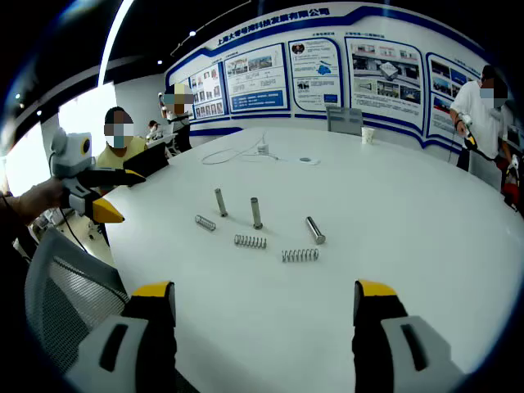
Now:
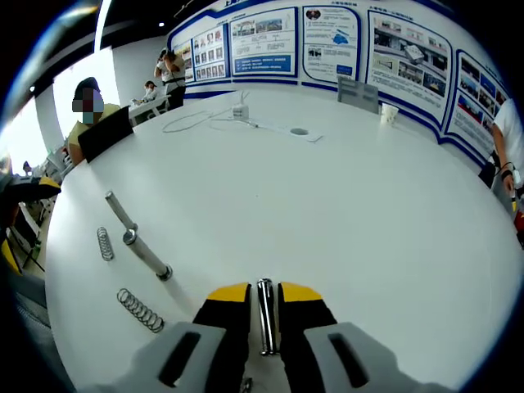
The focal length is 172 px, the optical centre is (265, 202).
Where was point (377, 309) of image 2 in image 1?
[361, 226]
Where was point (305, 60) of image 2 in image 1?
[296, 93]
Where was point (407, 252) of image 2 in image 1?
[374, 207]
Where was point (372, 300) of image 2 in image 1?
[358, 223]
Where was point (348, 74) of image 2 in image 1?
[334, 101]
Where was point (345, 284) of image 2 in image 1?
[343, 218]
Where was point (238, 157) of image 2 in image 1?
[274, 177]
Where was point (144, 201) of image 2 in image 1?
[224, 201]
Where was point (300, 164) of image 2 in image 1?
[310, 177]
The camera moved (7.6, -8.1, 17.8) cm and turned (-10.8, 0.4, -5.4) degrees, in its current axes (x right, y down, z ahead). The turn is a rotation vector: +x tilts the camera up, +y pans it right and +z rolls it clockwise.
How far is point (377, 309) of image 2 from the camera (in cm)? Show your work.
Same point in image 1: (361, 226)
Lens distortion: too large to triangulate
Depth by eye: about 10.0 cm
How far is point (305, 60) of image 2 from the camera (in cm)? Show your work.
Same point in image 1: (296, 93)
Lens distortion: too large to triangulate
Depth by eye: about 148.7 cm
